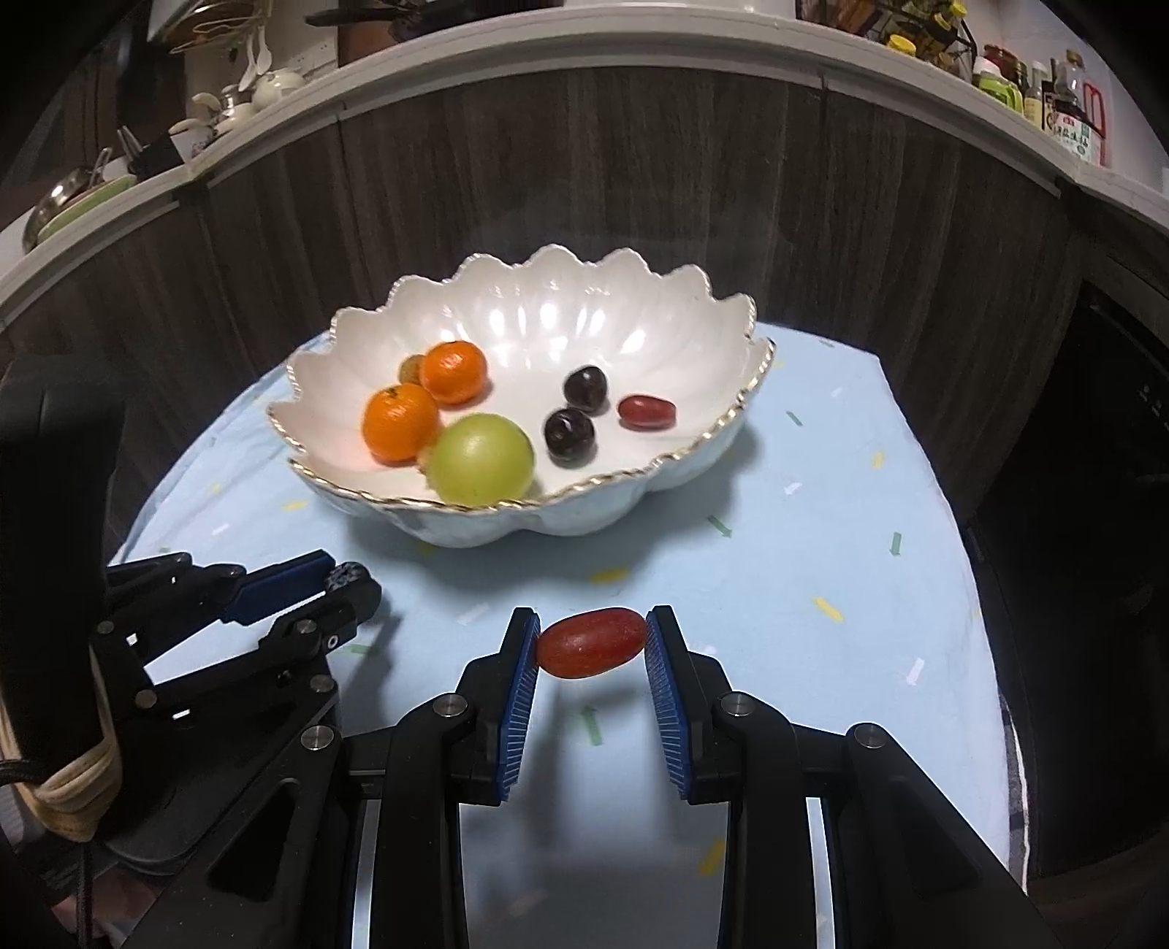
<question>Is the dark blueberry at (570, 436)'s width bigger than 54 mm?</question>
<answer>no</answer>
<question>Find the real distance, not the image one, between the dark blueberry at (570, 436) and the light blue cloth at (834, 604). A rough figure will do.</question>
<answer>Just about 152 mm.</answer>
